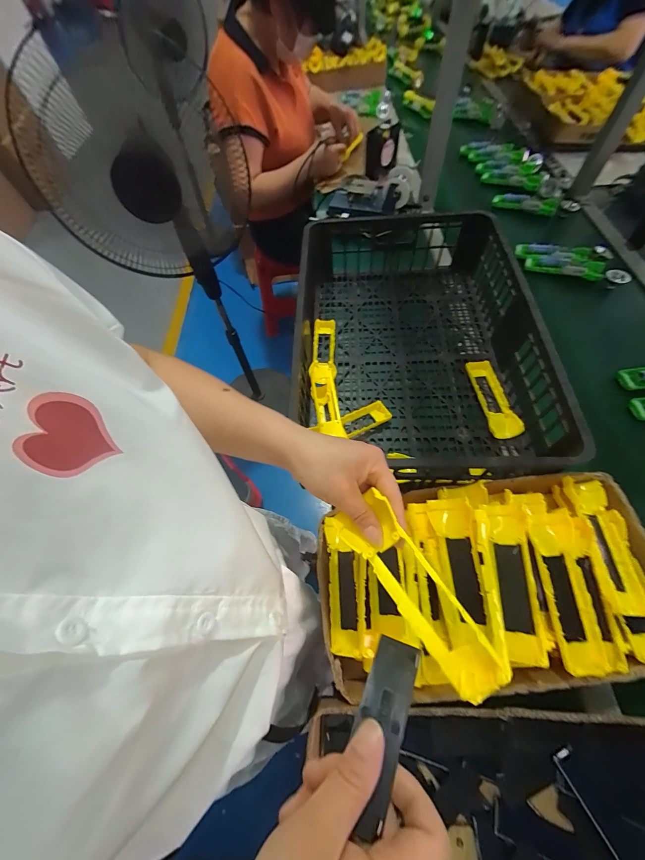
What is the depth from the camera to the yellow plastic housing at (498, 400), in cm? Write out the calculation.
Opposite edges: (470, 361), (512, 438)
Actual size parallel to the image plane ≈ 16.5 cm
Size in the image = √((512 - 470)² + (438 - 361)²) = 88 px
Focal length ≈ 310 px
Depth = focal length × actual size / size in the image = 310 × 16.5 / 88 = 58.1 cm
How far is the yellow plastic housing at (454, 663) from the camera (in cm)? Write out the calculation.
Opposite edges: (339, 512), (481, 702)
Actual size parallel to the image plane ≈ 19.1 cm
Size in the image = √((481 - 339)² + (702 - 512)²) = 237 px
Depth = focal length × actual size / size in the image = 310 × 19.1 / 237 = 25.0 cm
